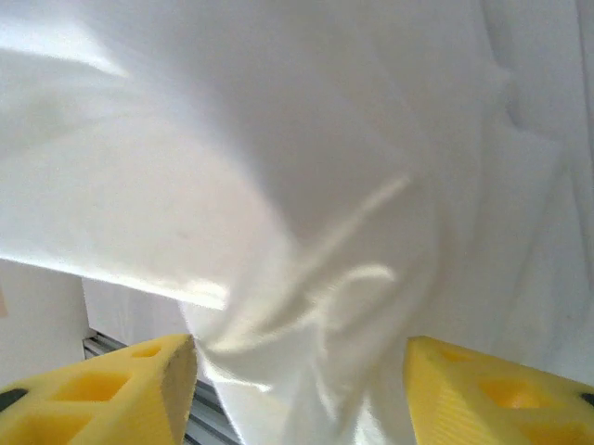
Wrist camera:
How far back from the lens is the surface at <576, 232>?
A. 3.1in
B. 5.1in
B

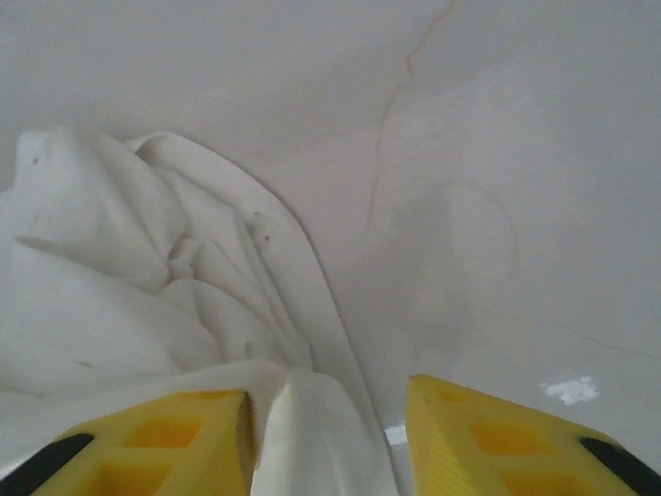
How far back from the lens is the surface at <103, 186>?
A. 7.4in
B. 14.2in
A

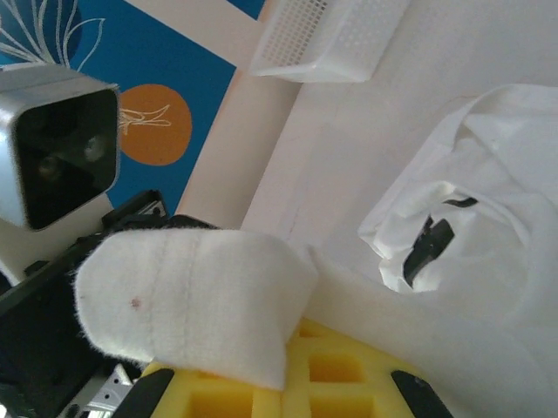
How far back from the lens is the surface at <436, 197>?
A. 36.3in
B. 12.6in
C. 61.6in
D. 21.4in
B

